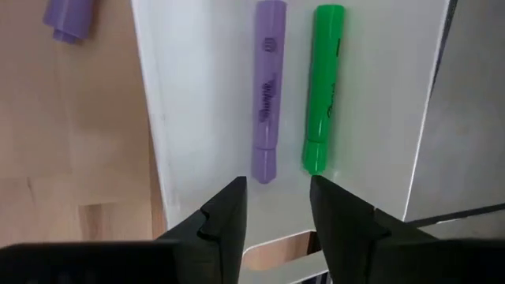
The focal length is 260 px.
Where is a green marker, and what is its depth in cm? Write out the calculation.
Pixel: (323, 87)
Opposite edges: (308, 88), (334, 90)
Span in the image = sqrt((334 - 308)^2 + (90 - 88)^2) = 26 px
Actual span ≈ 1.8 cm
Distance from the camera = focal length * actual span / span in the image = 260 * 1.8 / 26 = 18.0 cm
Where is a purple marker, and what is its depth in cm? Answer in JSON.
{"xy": [265, 87], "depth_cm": 16.7}
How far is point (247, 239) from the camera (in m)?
0.165
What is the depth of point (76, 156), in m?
0.155
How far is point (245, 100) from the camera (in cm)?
17.9
